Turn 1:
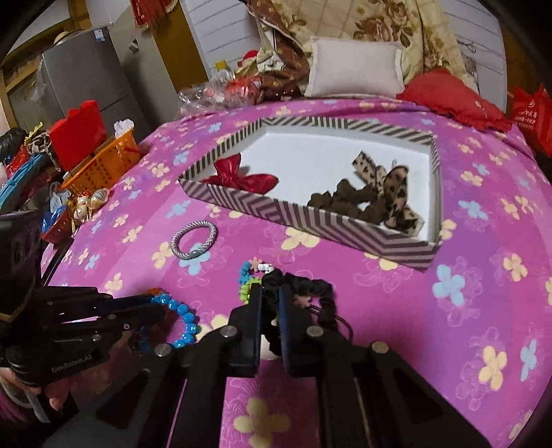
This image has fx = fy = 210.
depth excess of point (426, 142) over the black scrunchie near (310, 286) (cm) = 8.1
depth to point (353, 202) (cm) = 19.1
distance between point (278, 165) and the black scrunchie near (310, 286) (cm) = 21.1
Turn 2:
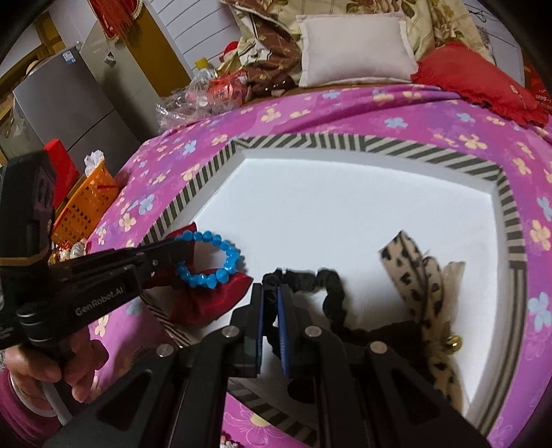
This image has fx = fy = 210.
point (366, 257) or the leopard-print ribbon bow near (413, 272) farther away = point (366, 257)
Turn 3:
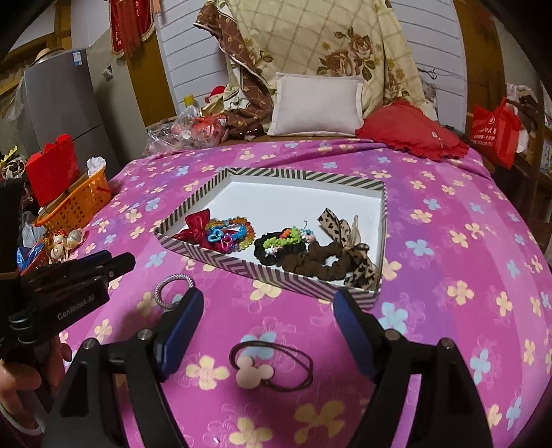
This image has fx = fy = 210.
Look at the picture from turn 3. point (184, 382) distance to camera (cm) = 16.5
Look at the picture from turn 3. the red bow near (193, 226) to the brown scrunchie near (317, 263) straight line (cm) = 20.2
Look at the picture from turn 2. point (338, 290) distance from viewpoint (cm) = 12.6
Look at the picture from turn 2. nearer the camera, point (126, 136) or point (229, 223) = point (229, 223)
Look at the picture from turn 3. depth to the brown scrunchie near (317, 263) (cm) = 23.1
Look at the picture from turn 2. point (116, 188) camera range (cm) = 52.0
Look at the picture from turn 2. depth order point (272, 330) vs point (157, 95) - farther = point (157, 95)
